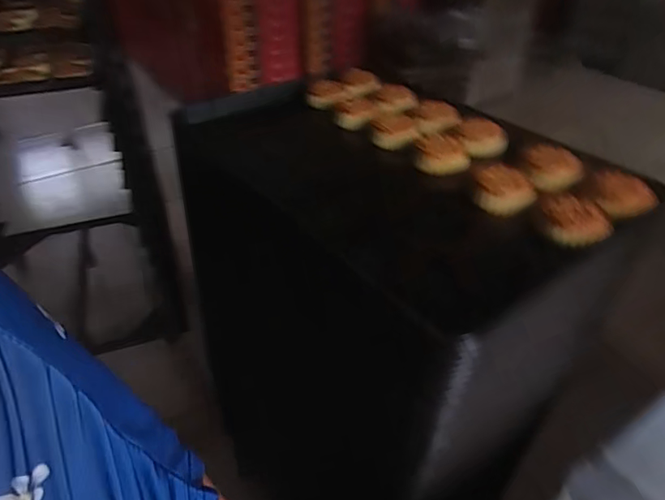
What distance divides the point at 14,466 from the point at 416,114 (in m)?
0.71

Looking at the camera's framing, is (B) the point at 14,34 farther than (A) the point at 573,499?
Yes

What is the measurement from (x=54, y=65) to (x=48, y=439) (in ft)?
3.91

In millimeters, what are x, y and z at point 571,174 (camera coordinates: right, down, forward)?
(303, -95, 593)

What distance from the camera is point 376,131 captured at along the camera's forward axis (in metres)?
0.70

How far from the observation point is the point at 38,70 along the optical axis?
1.08 m

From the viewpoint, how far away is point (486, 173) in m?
0.57

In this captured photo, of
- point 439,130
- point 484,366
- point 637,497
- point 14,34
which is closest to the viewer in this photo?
point 637,497

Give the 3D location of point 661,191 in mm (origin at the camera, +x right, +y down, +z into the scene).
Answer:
(392, -70, 556)

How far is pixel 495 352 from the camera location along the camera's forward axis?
0.77m

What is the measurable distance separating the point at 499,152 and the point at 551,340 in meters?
0.32

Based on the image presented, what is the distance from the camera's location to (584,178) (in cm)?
59.2

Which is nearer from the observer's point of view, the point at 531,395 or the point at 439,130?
the point at 439,130

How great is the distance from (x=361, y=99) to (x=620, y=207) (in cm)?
43.2

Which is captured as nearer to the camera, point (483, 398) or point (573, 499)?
point (573, 499)

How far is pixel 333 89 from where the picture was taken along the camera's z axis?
817mm

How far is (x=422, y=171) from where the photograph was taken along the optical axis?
0.64 m

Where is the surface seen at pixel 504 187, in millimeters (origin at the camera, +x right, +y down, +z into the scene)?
(207, -75, 565)

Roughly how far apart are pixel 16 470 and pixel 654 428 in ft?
2.52

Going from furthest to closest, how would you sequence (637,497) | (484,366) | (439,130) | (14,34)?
(14,34)
(484,366)
(439,130)
(637,497)

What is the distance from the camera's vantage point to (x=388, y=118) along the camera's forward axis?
2.409 feet

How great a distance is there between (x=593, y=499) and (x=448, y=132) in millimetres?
515

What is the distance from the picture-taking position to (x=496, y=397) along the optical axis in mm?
813
